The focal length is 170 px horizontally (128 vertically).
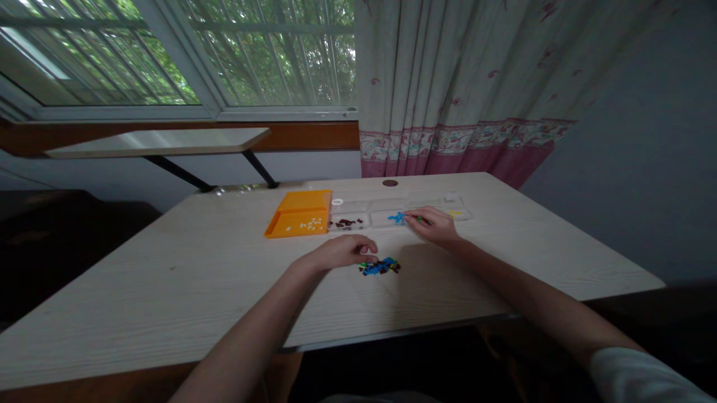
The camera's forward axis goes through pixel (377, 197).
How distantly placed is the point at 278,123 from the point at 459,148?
769mm

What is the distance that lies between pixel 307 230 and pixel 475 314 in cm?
35.6

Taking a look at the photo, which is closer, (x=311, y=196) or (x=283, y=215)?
(x=283, y=215)

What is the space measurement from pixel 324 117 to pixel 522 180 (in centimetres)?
109.0

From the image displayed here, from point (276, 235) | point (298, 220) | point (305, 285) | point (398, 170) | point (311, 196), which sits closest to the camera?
point (305, 285)

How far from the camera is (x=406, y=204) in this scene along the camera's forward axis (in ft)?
1.513

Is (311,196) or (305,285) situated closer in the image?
(305,285)

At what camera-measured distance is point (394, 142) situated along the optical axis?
64.0 centimetres

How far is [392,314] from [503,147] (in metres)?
1.004

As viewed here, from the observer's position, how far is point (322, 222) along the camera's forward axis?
1.348 ft

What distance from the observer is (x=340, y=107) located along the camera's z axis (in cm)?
66.4

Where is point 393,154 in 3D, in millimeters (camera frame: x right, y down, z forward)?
(65, -226, 680)

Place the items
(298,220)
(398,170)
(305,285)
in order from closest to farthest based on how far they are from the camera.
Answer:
(305,285) < (298,220) < (398,170)

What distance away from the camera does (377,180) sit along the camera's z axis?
0.597 meters

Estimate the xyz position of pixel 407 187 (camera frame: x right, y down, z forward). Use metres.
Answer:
(0.097, -0.045, 0.551)

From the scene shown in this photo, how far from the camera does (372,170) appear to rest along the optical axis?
0.778 m

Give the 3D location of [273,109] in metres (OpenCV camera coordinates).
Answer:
(-0.403, -0.458, 0.673)

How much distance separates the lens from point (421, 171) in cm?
79.5

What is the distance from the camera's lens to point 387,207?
45.7 centimetres

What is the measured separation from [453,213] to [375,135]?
19.00 inches

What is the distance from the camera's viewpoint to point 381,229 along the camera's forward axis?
39.4cm

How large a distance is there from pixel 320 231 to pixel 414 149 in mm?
547

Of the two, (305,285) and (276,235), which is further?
(276,235)
